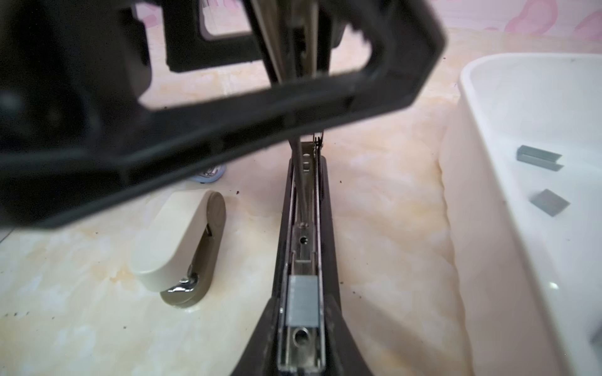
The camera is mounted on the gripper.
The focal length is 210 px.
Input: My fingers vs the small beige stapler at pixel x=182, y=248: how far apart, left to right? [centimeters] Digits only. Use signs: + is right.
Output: -5.7
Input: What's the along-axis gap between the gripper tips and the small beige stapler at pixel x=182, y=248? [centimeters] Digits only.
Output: 2.0
